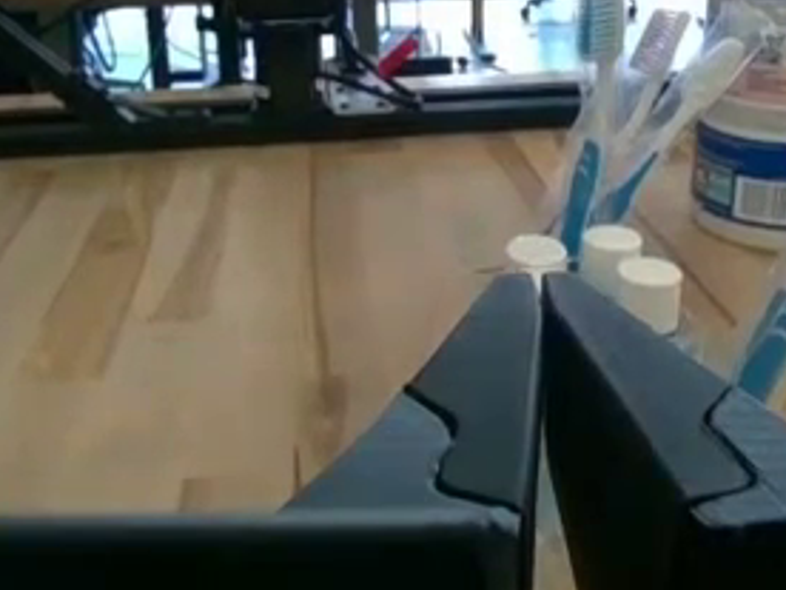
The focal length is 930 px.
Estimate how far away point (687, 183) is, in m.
0.666
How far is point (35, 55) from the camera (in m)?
0.709
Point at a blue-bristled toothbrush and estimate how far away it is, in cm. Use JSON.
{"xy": [707, 81], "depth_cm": 36.0}
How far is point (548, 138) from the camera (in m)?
0.757
